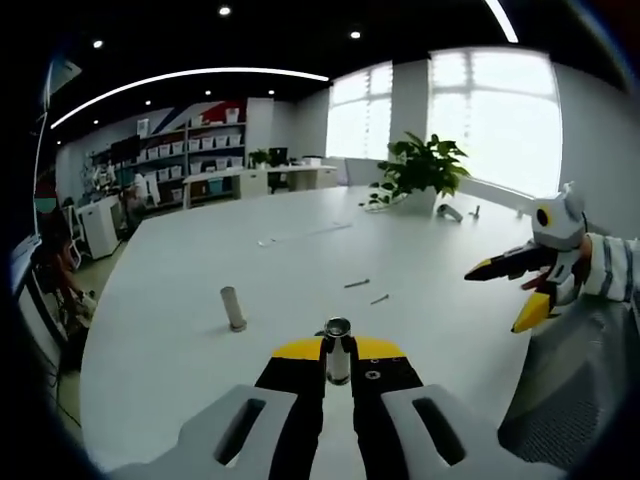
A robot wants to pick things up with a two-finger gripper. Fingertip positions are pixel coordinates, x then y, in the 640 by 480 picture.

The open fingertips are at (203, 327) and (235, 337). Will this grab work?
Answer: No

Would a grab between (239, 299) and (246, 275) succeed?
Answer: No

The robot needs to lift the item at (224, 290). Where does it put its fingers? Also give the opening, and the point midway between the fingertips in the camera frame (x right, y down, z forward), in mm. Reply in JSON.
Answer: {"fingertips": [[221, 308], [243, 307]], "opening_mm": 32, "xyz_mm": [-137, 84, 251]}

